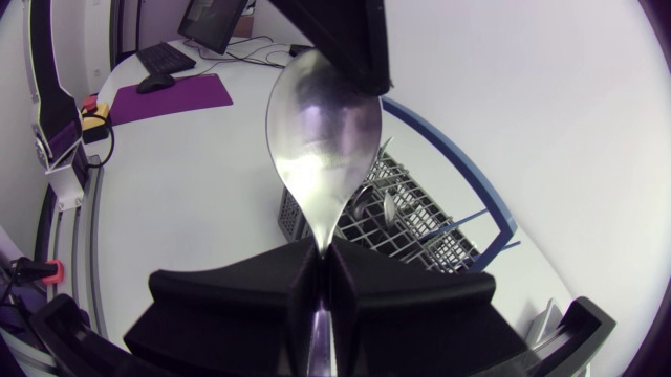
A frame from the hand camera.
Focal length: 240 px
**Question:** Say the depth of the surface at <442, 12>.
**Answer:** 56.7 centimeters

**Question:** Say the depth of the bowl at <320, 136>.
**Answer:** 9.0 centimeters

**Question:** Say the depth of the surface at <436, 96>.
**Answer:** 69.2 centimeters

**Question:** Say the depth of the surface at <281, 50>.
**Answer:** 110.5 centimeters

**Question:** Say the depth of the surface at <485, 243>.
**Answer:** 42.4 centimeters

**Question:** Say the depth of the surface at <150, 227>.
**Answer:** 26.4 centimeters

